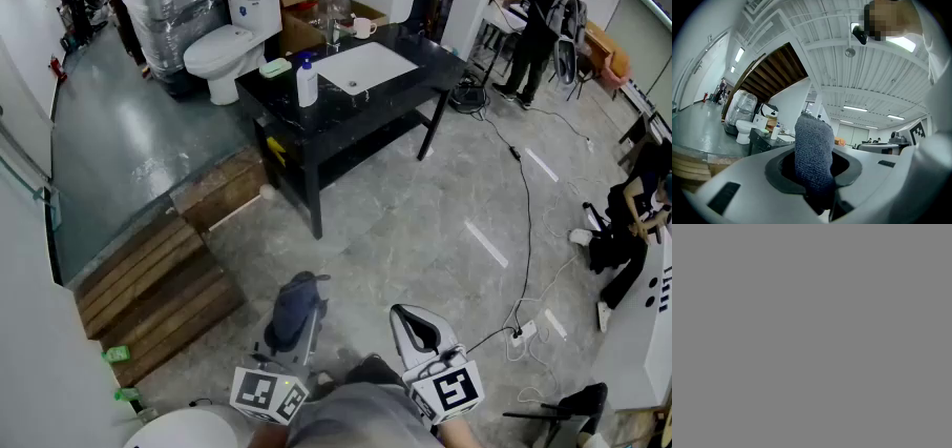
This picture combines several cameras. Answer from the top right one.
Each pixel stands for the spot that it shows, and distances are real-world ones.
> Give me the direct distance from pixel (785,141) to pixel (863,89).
Looks like 276.5 centimetres.
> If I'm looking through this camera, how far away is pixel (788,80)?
I'd estimate 209.0 centimetres.
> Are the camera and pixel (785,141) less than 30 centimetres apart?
no
